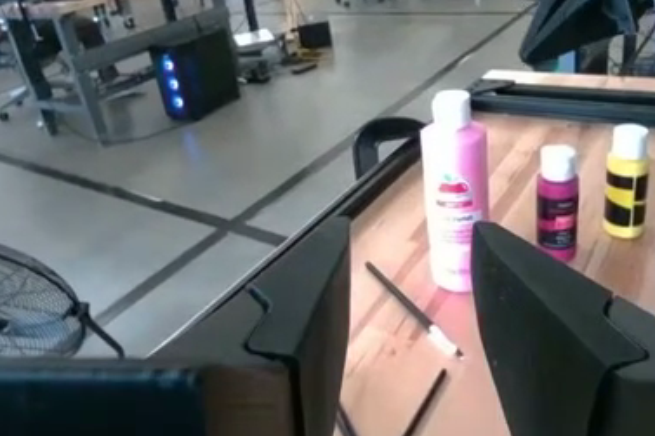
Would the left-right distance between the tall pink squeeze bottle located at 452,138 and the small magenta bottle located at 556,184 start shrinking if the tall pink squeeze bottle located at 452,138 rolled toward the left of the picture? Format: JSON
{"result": "no"}
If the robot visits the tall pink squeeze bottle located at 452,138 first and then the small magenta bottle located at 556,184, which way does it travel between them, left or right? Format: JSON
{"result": "right"}
